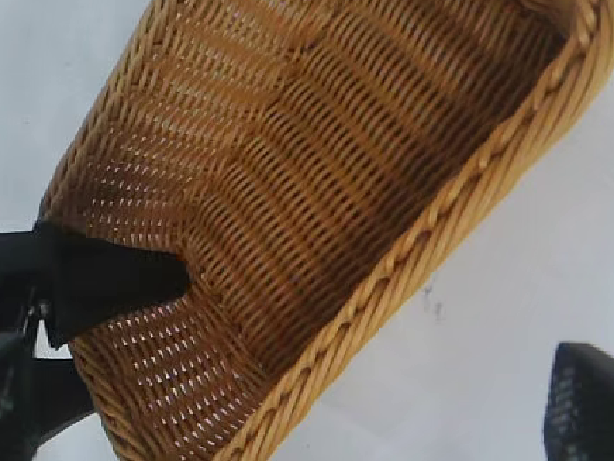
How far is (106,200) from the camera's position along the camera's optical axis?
34.8 centimetres

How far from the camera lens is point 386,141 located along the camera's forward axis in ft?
1.051

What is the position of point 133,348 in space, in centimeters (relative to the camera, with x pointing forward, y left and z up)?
(34.4, 8.3, -5.7)

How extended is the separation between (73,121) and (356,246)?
260 millimetres

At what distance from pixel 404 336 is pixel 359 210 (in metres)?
0.060

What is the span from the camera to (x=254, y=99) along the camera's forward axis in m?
0.356

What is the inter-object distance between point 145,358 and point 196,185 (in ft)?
0.307

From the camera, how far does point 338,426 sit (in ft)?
1.132

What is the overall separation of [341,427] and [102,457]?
7.87 inches

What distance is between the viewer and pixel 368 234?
325 mm

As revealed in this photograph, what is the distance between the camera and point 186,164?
364 millimetres

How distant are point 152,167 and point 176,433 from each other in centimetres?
12.7

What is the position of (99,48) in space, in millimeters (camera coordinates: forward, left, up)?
(475, 139, 122)

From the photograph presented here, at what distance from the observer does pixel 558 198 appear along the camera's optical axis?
0.282 meters

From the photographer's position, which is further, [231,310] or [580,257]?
[231,310]

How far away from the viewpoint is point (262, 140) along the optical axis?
0.366m

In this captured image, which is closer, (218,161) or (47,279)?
(47,279)

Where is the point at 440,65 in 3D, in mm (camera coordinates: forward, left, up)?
(305, -57, 70)

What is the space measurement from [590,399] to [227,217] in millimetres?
285

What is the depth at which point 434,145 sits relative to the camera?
306 mm
